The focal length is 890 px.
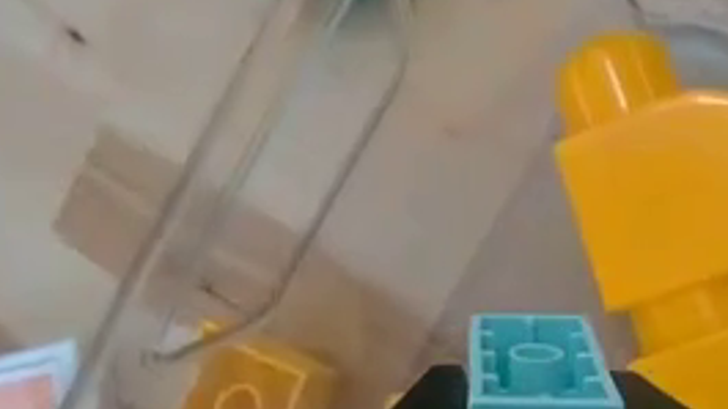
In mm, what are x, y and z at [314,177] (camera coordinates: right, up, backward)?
(-13, 7, -250)

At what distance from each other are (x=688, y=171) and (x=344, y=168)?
100mm

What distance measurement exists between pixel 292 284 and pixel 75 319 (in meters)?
0.074

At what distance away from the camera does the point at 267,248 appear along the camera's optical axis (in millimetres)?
253

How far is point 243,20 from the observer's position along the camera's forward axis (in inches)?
10.49

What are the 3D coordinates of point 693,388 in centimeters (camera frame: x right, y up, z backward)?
(6.4, -3.6, -16.7)

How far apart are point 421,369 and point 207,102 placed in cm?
10.1

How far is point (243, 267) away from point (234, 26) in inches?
2.79

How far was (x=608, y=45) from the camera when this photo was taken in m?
0.193

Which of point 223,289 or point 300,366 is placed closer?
point 300,366

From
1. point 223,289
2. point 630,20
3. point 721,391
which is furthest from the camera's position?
point 223,289

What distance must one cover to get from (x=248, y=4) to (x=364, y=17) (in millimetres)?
38

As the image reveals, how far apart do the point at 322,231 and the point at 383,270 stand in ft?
0.069

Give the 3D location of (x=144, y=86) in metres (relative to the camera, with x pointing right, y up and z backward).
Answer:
(-0.065, 0.035, -0.278)

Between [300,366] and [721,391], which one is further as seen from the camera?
[300,366]

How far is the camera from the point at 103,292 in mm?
274

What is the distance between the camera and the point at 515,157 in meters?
0.227

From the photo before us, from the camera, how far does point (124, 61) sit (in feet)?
0.926

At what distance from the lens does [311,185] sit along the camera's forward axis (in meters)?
0.250

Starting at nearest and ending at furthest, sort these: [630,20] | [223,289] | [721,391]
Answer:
[721,391] < [630,20] < [223,289]

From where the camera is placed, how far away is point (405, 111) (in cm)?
24.1

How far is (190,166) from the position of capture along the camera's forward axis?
267 mm
